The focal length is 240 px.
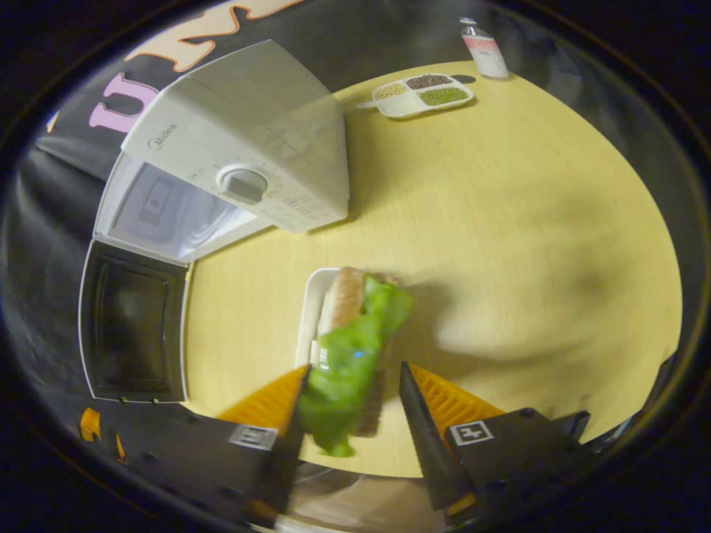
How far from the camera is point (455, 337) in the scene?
184 millimetres

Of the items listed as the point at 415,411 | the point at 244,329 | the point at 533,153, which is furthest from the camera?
the point at 244,329

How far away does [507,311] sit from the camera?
6.63 inches

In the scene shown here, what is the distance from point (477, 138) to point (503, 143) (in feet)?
0.11

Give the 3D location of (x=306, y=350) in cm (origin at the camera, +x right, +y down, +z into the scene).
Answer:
(-4.7, 9.3, 21.4)

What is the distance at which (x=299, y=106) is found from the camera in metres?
0.19

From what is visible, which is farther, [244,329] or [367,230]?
[244,329]

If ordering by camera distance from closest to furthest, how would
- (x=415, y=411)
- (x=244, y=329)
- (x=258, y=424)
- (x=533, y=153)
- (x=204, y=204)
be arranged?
(x=258, y=424) < (x=415, y=411) < (x=533, y=153) < (x=244, y=329) < (x=204, y=204)

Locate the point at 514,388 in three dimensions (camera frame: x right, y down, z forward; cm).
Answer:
(13.7, 11.7, 14.2)

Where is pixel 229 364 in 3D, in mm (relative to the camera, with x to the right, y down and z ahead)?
(-201, 176, 307)

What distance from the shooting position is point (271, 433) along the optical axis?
6.0cm

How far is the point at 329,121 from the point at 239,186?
185 millimetres

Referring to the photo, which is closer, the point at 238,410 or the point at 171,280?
the point at 238,410

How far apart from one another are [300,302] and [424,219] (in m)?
0.17

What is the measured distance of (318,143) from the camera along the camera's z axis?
21.3 centimetres

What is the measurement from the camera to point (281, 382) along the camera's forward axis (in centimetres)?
11.3

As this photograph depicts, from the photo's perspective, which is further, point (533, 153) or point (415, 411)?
point (533, 153)

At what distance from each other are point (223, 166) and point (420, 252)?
19.7cm

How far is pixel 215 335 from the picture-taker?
342mm

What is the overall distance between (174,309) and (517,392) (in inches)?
22.56

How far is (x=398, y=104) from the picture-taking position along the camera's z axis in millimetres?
287

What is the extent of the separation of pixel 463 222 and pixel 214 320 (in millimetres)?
412

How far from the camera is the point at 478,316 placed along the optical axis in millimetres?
180
